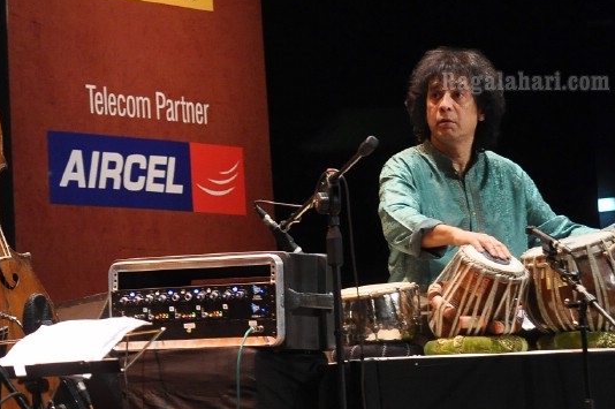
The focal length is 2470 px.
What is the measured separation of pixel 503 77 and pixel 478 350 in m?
5.23

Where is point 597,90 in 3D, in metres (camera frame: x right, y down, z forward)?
(1.56, -0.61, 13.35)

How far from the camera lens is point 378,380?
7.85m

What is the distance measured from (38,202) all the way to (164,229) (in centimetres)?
104

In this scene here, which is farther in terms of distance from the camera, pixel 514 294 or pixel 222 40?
pixel 222 40

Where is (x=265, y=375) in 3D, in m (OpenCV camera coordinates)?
(-0.13, 0.52, 7.59)

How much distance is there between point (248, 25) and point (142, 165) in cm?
137

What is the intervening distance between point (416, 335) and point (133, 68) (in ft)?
11.5

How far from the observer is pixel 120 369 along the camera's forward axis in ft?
15.9

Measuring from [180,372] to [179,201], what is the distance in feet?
14.1

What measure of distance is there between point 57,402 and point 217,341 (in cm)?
53

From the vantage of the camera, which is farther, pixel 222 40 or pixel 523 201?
pixel 222 40

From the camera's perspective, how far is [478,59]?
985 cm

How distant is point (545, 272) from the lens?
8440 mm

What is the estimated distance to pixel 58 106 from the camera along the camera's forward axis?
36.5ft

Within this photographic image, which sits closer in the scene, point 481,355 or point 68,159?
point 481,355

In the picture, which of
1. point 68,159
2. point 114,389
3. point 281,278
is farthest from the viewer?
point 68,159

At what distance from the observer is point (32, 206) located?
35.5 feet

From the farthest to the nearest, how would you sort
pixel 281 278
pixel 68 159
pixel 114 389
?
pixel 68 159 → pixel 114 389 → pixel 281 278

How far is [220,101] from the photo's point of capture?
487 inches

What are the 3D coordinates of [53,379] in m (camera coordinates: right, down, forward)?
(-0.81, 0.56, 7.88)

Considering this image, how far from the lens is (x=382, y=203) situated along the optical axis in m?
9.09

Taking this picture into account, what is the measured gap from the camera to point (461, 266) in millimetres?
8241
